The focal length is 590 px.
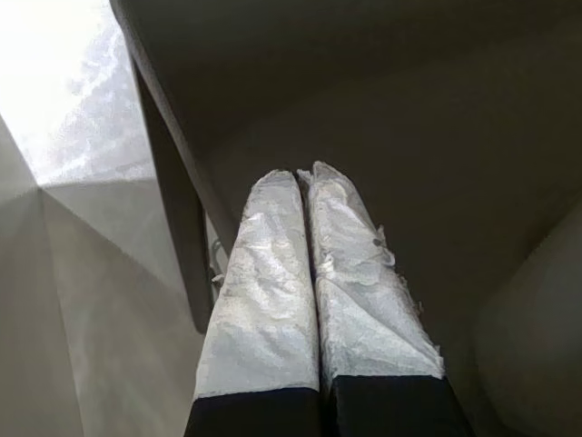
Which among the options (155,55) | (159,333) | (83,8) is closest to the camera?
(155,55)

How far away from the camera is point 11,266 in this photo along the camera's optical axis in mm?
697

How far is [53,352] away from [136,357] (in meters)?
0.114

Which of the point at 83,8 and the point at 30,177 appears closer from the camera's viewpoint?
the point at 30,177

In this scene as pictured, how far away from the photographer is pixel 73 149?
1.055 metres

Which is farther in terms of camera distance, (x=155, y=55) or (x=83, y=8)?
(x=83, y=8)

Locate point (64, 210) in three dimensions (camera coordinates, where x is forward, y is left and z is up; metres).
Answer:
(0.972, 0.382, 0.013)

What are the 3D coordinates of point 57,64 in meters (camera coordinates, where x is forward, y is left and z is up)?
(1.198, 0.488, 0.322)

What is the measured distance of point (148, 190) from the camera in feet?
3.284

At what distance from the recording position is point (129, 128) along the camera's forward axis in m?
1.090

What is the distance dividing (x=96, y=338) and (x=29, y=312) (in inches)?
5.41

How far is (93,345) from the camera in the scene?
830mm

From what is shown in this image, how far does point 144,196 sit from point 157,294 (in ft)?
0.644

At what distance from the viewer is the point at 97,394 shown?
78.7cm

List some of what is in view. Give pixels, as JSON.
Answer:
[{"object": "seat", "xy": [390, 23]}]

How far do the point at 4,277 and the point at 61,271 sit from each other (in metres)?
0.250

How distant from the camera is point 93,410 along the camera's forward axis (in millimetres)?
775

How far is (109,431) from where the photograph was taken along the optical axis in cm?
75.9
